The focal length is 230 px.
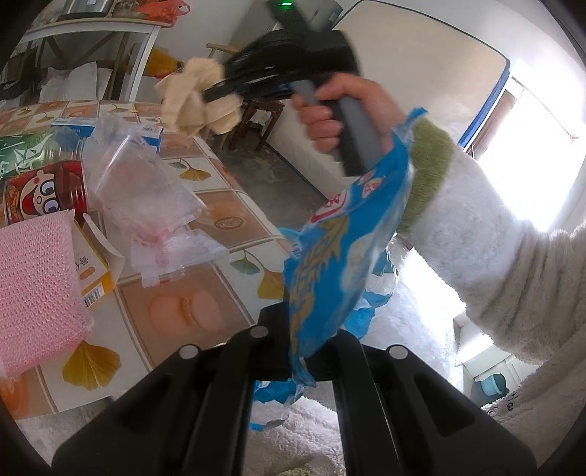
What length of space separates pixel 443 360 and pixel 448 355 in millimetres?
106

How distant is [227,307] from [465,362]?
5.775 ft

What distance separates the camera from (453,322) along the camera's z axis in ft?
4.616

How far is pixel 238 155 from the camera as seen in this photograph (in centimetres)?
152.3

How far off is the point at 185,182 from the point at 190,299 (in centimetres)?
17.5

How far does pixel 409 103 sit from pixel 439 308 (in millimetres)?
1532

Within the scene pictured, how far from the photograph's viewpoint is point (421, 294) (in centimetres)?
143.1

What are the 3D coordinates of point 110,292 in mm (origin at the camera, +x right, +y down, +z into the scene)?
(-145, 47, 128)

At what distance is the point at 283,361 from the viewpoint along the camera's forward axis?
7.1cm

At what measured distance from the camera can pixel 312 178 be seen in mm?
1693

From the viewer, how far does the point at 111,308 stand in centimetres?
12.2

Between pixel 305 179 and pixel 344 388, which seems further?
pixel 305 179

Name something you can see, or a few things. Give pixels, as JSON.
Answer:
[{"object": "clear plastic bag", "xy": [147, 194]}, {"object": "blue snack wrapper", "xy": [344, 242]}, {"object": "red can", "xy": [48, 190]}, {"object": "napkin", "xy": [190, 95]}, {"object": "pink sponge", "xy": [33, 286]}, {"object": "orange carton", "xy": [92, 271]}]

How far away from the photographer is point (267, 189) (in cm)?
136.6

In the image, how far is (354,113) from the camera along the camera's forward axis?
171mm

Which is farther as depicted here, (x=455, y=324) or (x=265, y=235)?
(x=455, y=324)

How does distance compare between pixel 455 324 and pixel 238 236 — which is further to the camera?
pixel 455 324

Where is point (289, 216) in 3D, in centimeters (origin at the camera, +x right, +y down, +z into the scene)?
(-3.0, -9.2, 126.2)
